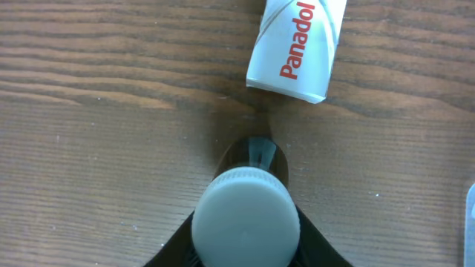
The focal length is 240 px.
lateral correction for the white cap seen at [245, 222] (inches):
right 0.1
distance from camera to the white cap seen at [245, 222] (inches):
2.4
